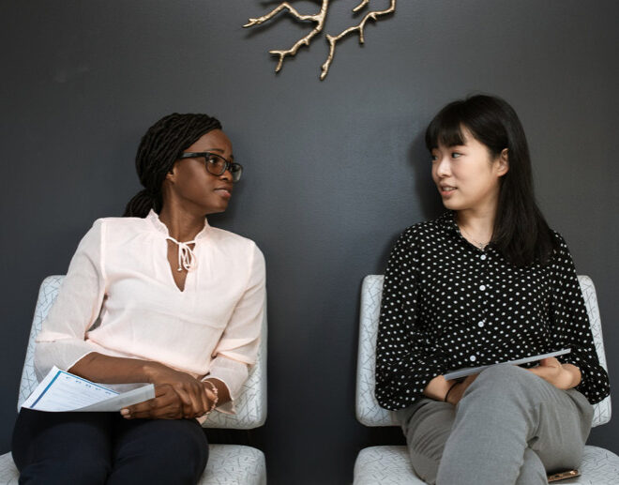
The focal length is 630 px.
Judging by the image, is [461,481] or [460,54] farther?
[460,54]

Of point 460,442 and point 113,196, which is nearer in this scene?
point 460,442

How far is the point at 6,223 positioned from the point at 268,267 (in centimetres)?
89

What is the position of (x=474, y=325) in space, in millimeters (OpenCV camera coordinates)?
(454, 228, 1738)

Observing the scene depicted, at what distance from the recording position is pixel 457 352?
1.72m

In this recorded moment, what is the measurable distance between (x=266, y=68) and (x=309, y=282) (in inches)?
28.4

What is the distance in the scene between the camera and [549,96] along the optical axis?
2.08 metres

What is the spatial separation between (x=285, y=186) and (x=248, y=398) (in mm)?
689

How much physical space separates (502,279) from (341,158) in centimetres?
65

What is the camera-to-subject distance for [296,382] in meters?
2.05

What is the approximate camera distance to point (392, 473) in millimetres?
1544

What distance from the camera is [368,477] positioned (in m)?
1.53

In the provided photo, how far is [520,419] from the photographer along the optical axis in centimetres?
127

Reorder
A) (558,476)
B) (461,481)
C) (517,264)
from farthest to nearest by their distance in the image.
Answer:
1. (517,264)
2. (558,476)
3. (461,481)

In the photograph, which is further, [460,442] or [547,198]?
[547,198]

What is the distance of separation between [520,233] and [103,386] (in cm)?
120

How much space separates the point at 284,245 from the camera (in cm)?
206

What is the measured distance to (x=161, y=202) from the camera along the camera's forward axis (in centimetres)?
192

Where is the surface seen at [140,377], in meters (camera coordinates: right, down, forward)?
(-0.41, 0.33, 1.52)

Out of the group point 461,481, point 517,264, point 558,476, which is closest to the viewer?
point 461,481

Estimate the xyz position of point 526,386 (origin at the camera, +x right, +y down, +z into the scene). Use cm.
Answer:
(46, 30, 133)

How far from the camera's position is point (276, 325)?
6.77 feet

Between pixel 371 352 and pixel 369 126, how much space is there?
74 cm
